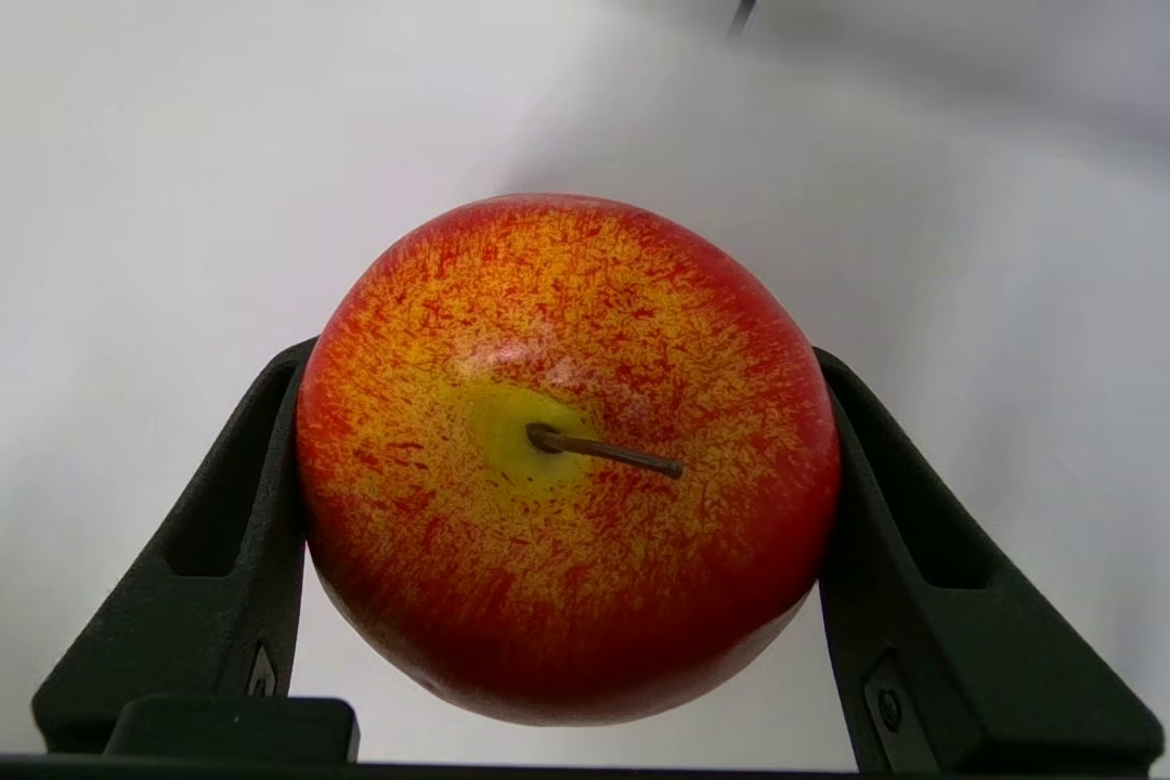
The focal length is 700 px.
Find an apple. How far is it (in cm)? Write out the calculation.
Pixel: (566, 440)
Edge pixels: (299, 459), (837, 459)
Span in the image = 837 - 299 = 538 px
Real span ≈ 7.2 cm
Depth = focal length * real span / span in the image = 700 * 7.2 / 538 = 9.4 cm
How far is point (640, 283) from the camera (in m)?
0.094
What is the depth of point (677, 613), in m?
0.083
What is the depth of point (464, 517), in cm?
8.7
